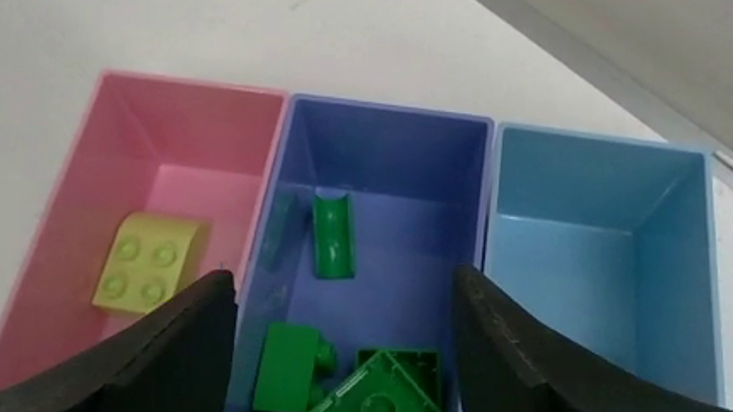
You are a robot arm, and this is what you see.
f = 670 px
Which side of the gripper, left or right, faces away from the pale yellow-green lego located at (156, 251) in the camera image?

right

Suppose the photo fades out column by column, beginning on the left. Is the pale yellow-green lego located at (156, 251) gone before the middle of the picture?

yes

